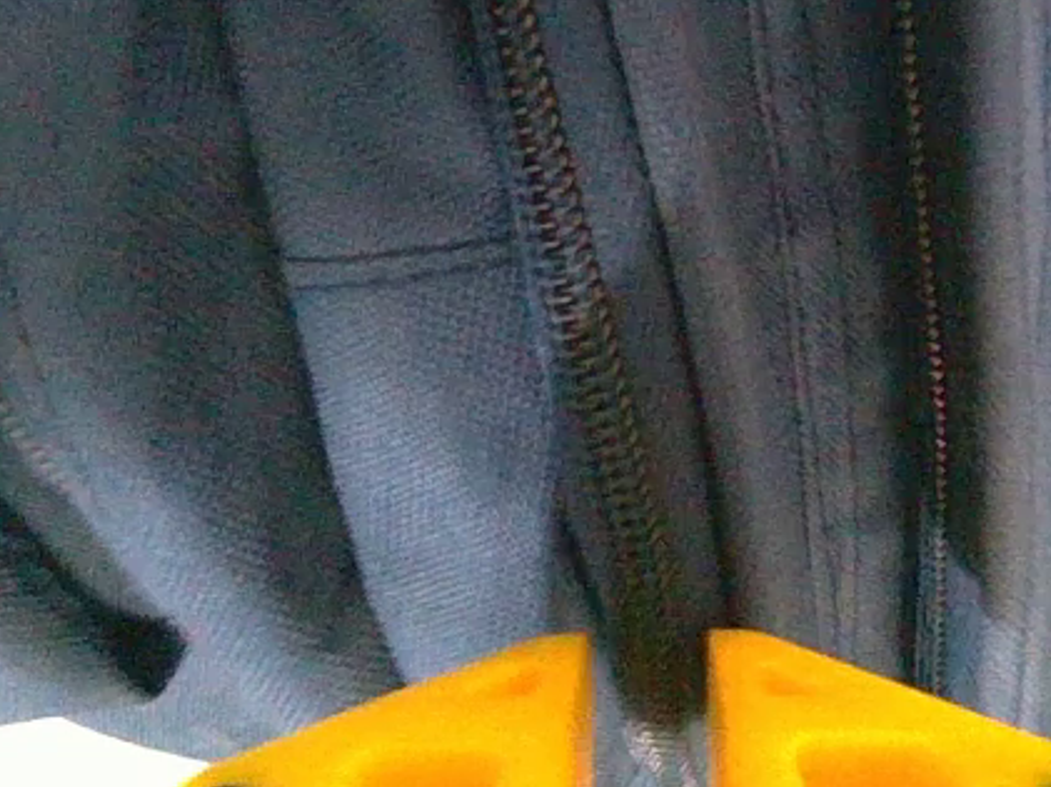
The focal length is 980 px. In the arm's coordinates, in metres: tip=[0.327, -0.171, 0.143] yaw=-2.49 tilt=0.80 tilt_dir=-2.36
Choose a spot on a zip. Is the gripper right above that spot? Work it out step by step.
Zip: at (657, 653)
Where the gripper would land: (641, 686)
Error right in the picture ≈ 0.002 m
Error up in the picture ≈ 0.003 m
Picture right, in the arm's axes = (cos(yaw), sin(yaw)) = (cos(-2.49), sin(-2.49)) = (-0.795, -0.606)
Picture up, in the arm's axes = (-sin(yaw), cos(yaw)) = (0.606, -0.795)
Move = error right * picture right + error up * picture up = 0.002 * (-0.795, -0.606) + 0.003 * (0.606, -0.795) = (0.000, -0.004) m
New position = tip + move = (0.327, -0.171) + (0.000, -0.004) = (0.327, -0.175) m
Length of the move = sqrt(0.000^2 + (-0.004)^2) = 0.004 m
Lined up (within 0.02 m)? 0.004 < 0.02, so yes
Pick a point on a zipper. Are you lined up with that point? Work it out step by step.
Zipper: at (924, 241)
Where the gripper would land: (641, 686)
Error right in the picture ≈ 0.031 m
Error up in the picture ≈ 0.039 m
Picture right, in the arm's axes = (cos(yaw), sin(yaw)) = (cos(-2.49), sin(-2.49)) = (-0.795, -0.606)
Picture up, in the arm's axes = (-sin(yaw), cos(yaw)) = (0.606, -0.795)
Move = error right * picture right + error up * picture up = 0.031 * (-0.795, -0.606) + 0.039 * (0.606, -0.795) = (-0.001, -0.050) m
New position = tip + move = (0.327, -0.171) + (-0.001, -0.050) = (0.326, -0.221) m
Length of the move = sqrt((-0.001)^2 + (-0.050)^2) = 0.050 m
Lined up (within 0.02 m)? 0.050 >= 0.02, so no
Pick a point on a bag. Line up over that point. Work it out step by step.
Bag: at (453, 191)
Where the gripper would land: (641, 686)
Error right in the picture ≈ -0.008 m
Error up in the picture ≈ 0.047 m
Picture right, in the arm's axes = (cos(yaw), sin(yaw)) = (cos(-2.49), sin(-2.49)) = (-0.795, -0.606)
Picture up, in the arm's axes = (-sin(yaw), cos(yaw)) = (0.606, -0.795)
Move = error right * picture right + error up * picture up = -0.008 * (-0.795, -0.606) + 0.047 * (0.606, -0.795) = (0.035, -0.033) m
New position = tip + move = (0.327, -0.171) + (0.035, -0.033) = (0.362, -0.204) m
Length of the move = sqrt(0.035^2 + (-0.033)^2) = 0.048 m
Already lined up (within 0.02 m)? 0.048 >= 0.02, so no
